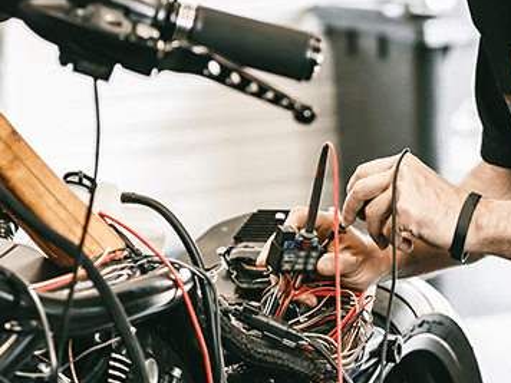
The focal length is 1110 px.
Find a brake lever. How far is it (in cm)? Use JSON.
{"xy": [228, 76], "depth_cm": 98.0}
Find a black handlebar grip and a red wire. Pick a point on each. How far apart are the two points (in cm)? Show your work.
Black handlebar grip: pixel (257, 43), depth ≈ 97.2 cm
Red wire: pixel (197, 332), depth ≈ 120.4 cm
Gap in the image plane ≈ 28.7 cm
Depth gap = 120.4 − 97.2 = 23.2 cm
Total distance = √(gap in the image plane² + depth gap²) = √(28.7² + 23.2²) = 36.9 cm
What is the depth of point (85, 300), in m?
1.07
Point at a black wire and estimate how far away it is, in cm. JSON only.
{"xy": [83, 228], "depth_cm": 102.5}
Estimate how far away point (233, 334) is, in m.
1.31
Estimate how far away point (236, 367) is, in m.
1.41
